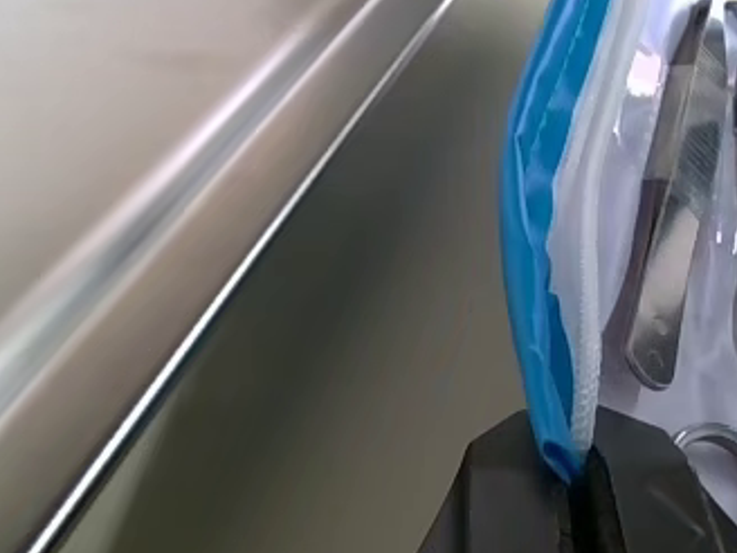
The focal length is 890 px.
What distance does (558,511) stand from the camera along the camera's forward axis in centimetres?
7.1

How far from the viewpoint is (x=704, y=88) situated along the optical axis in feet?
0.474

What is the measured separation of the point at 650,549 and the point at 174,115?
0.423 feet

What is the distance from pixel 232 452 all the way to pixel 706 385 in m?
0.065

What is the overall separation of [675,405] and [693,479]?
0.132 feet

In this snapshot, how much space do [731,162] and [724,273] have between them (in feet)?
0.080

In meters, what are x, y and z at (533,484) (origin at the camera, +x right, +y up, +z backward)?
(0.014, -0.018, -0.074)

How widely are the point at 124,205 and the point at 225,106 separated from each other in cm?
3.2

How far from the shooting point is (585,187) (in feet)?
0.312

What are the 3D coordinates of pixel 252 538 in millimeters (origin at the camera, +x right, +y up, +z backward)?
(-15, -34, -114)

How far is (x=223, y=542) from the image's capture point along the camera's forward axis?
0.370 ft

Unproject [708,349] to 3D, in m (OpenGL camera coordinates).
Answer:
(0.047, -0.010, -0.118)

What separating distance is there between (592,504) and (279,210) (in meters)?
0.077

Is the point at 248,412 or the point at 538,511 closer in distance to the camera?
the point at 538,511

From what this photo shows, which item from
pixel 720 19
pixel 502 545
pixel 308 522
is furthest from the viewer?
pixel 720 19

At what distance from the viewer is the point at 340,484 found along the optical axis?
122mm

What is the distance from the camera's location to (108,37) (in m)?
0.179

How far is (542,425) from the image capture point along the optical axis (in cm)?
7.6

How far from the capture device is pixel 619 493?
0.231 ft

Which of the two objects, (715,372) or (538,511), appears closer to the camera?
(538,511)

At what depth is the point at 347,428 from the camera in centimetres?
12.8

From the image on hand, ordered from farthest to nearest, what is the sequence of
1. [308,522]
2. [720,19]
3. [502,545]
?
[720,19] → [308,522] → [502,545]

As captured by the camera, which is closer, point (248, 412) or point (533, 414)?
point (533, 414)
